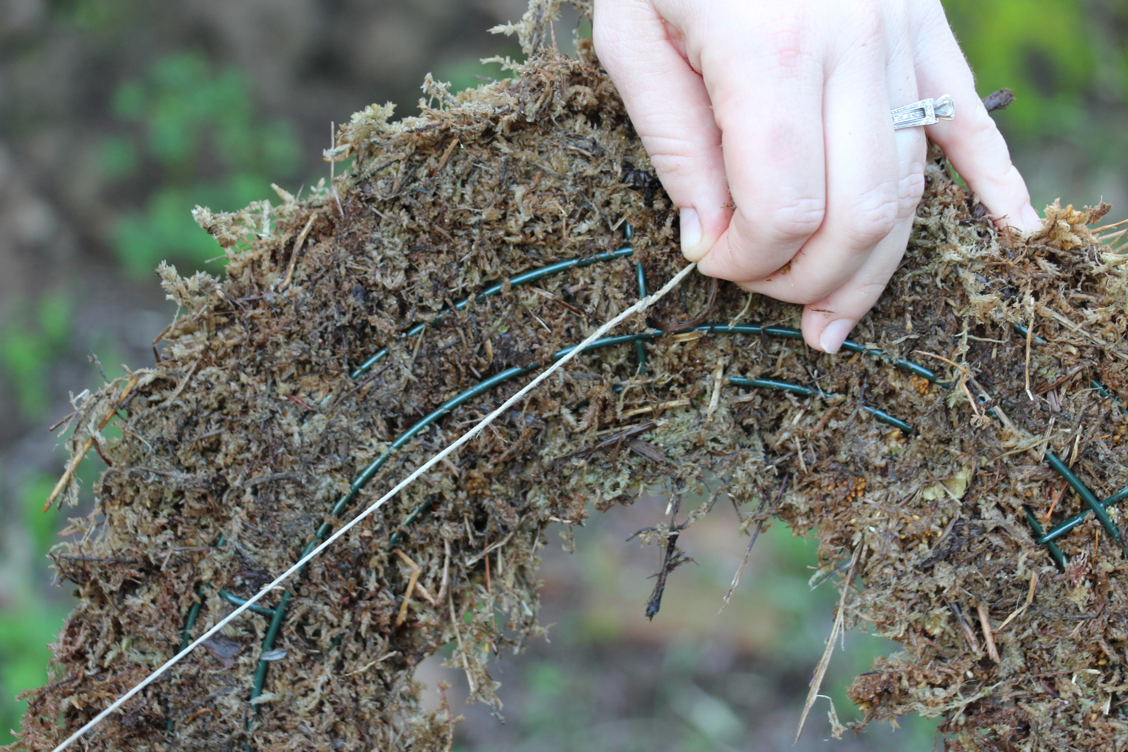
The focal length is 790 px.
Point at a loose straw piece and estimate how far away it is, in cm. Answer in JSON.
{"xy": [830, 645], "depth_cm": 20.4}
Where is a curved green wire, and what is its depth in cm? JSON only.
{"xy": [517, 373], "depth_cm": 20.4}
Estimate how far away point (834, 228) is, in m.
0.173
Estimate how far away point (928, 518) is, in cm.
19.9
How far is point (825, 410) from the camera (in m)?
0.207
